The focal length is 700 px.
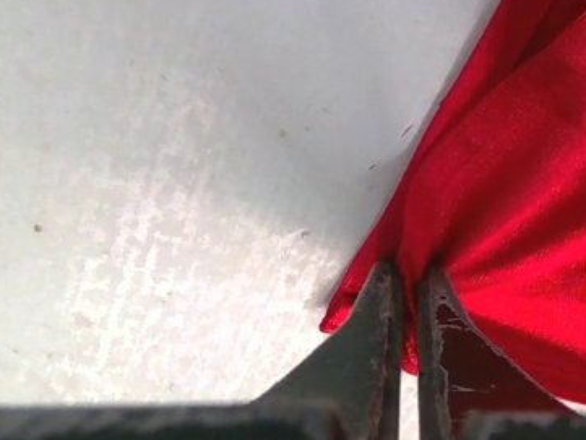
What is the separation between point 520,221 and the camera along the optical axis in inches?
5.40

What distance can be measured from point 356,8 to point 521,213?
0.05 m

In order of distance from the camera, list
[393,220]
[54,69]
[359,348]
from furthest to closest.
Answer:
[393,220], [54,69], [359,348]

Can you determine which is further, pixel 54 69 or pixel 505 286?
pixel 505 286

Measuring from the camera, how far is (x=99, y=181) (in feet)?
0.44

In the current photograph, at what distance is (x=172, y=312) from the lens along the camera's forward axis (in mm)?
155

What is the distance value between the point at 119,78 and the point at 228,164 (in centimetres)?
2.4

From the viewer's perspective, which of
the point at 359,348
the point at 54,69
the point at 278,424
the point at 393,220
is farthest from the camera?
the point at 393,220

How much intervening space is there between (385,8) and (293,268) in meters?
0.06

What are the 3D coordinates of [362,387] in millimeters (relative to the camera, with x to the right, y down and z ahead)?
(9, 20, 83)

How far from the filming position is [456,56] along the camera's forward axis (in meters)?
0.12

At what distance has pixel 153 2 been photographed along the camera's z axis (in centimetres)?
11.2

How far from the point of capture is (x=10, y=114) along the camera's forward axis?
12.4 centimetres

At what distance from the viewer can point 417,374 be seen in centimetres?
8.7

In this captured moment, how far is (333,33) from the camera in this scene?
0.12 meters

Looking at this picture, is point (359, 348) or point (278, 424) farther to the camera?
point (359, 348)

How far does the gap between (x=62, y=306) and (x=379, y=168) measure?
0.07m

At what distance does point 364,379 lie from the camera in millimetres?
86

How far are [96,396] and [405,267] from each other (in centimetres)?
7.9

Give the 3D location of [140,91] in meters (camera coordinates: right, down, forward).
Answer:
(-0.024, -0.021, 0.122)

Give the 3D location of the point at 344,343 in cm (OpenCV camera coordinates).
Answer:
(0.8, 1.7, 10.0)

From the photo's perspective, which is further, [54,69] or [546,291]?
[546,291]
